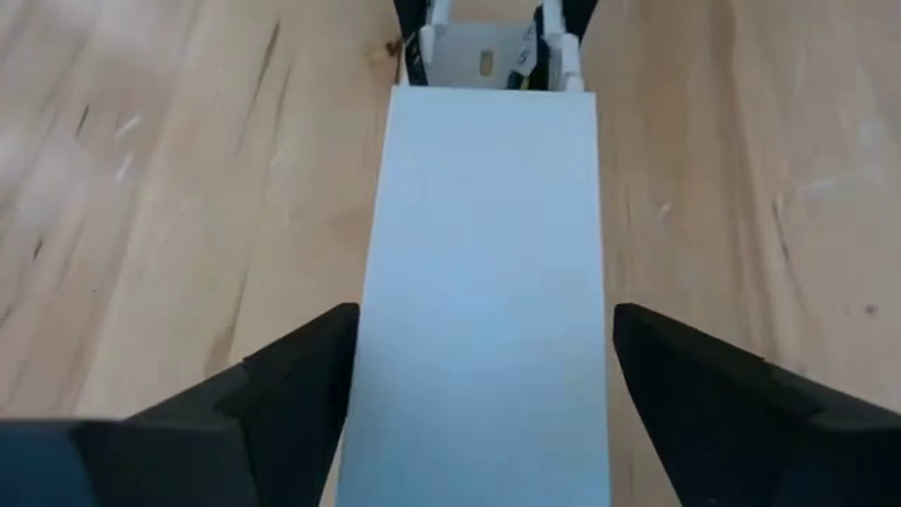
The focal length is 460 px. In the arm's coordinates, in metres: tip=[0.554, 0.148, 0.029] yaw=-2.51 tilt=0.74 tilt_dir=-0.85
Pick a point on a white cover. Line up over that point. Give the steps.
White cover: at (486, 254)
Where the gripper would land: (493, 331)
Offset right in the picture: about -0.002 m
Offset up in the picture: about 0.013 m
Picture right, in the arm's axes = (cos(yaw), sin(yaw)) = (cos(-2.51), sin(-2.51)) = (-0.807, -0.590)
Picture up, in the arm's axes = (-sin(yaw), cos(yaw)) = (0.590, -0.807)
Move = offset right * picture right + offset up * picture up = -0.002 * (-0.807, -0.590) + 0.013 * (0.590, -0.807) = (0.009, -0.009) m
Target = tip + move = (0.554, 0.148) + (0.009, -0.009) = (0.563, 0.139) m
Distance to move = sqrt(0.009^2 + (-0.009)^2) = 0.013 m
Lined up to begin with (within 0.02 m)? 0.013 < 0.02, so yes
